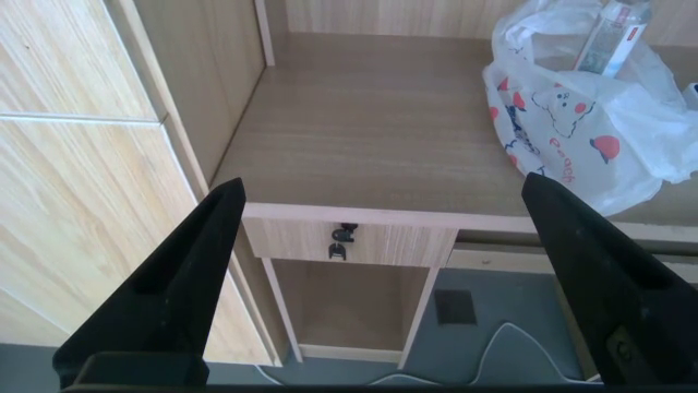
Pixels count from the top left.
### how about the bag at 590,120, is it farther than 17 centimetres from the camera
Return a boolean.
true

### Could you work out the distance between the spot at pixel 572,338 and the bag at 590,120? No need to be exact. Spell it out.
eighty-six centimetres

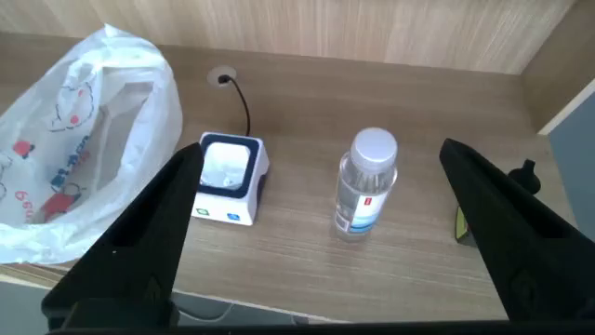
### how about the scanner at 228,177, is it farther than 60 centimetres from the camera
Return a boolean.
false

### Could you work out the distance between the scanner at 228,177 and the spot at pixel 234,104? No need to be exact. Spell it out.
eighteen centimetres

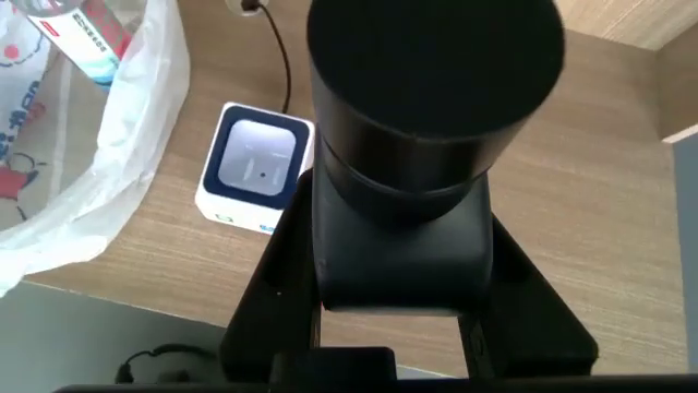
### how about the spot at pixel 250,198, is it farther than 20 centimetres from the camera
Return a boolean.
true

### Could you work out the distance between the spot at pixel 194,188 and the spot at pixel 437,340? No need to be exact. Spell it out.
thirty-one centimetres

